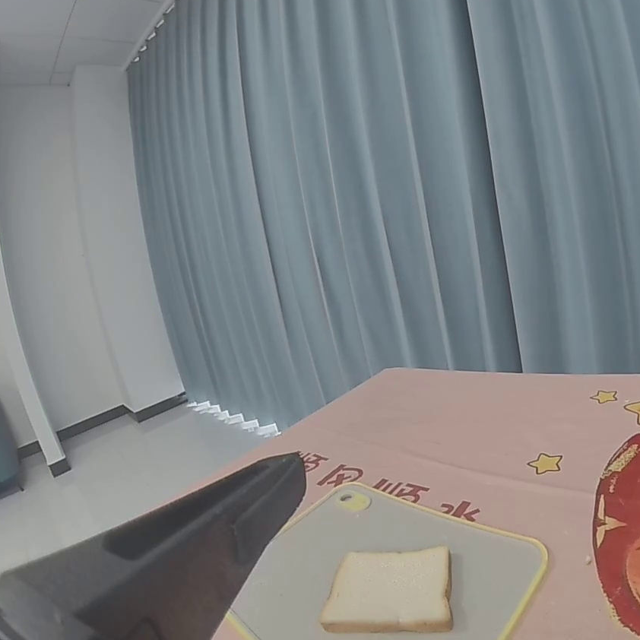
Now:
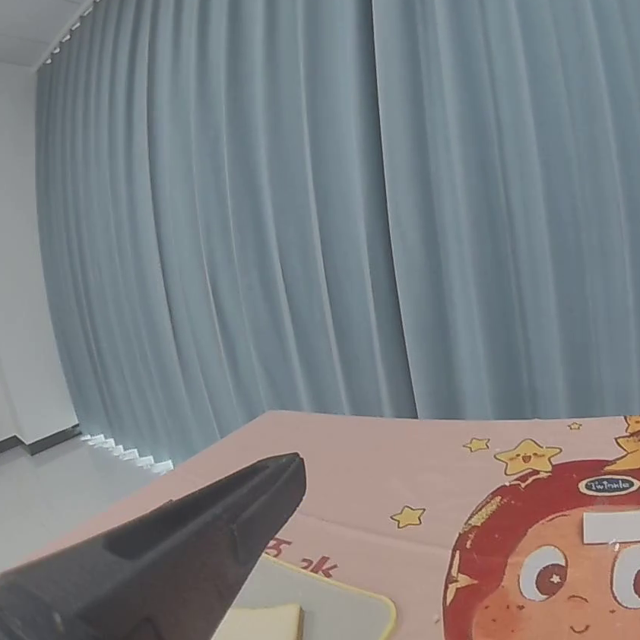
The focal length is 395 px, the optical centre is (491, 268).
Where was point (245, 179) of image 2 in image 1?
[346, 152]
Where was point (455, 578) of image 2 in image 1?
[603, 520]
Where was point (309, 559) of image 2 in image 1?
[450, 504]
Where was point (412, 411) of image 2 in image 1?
[517, 373]
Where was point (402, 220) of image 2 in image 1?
[507, 183]
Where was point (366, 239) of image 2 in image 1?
[472, 203]
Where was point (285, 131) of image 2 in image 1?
[383, 102]
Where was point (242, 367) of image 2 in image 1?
[348, 333]
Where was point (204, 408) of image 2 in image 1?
[311, 373]
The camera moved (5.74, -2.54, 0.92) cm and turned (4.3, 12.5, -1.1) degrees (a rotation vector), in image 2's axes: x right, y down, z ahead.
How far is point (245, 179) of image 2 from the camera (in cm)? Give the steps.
Match in image 1: (346, 152)
Lens distortion: too large to triangulate
Depth by eye ≈ 124.5 cm
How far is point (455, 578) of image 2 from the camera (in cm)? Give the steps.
Match in image 1: (603, 520)
Lens distortion: too large to triangulate
Depth by eye ≈ 28.5 cm
